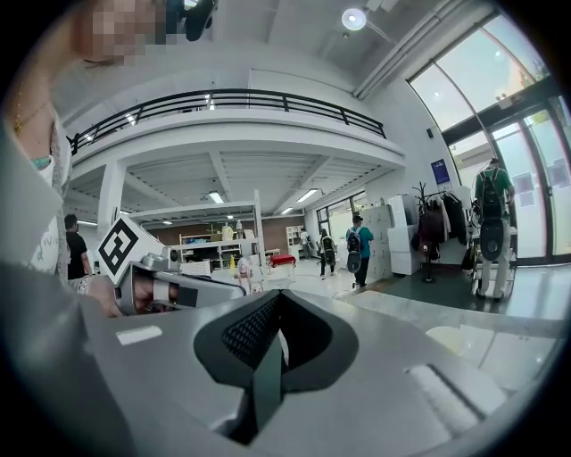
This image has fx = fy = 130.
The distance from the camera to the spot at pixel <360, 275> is 2.593 metres.
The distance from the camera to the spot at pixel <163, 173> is 2.150 metres.
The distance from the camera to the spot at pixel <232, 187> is 3.494 metres.
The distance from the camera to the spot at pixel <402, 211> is 2.232 metres.
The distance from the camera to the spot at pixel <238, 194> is 4.036 metres.
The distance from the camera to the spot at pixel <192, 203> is 4.045 metres.
